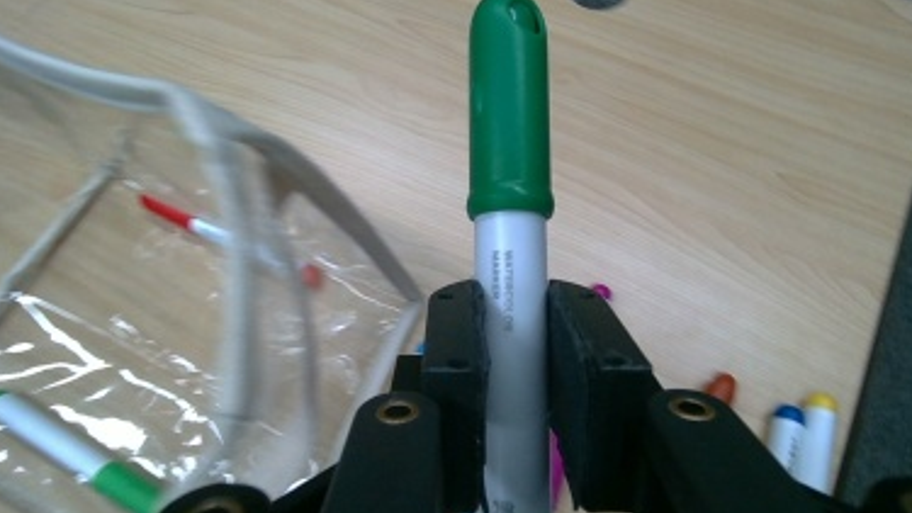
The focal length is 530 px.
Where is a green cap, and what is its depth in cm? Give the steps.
Pixel: (507, 25)
Edge pixels: (470, 106), (548, 106)
Apparent span = 548 - 470 = 78 px
True span: about 1.7 cm
Depth = focal length * true span / apparent span = 530 * 1.7 / 78 = 11.6 cm
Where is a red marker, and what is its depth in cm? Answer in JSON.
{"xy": [203, 229], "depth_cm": 32.9}
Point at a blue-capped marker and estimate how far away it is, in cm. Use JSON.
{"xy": [786, 419], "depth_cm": 27.6}
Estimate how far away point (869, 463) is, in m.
0.870
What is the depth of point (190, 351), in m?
0.313
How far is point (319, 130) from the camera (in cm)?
36.9
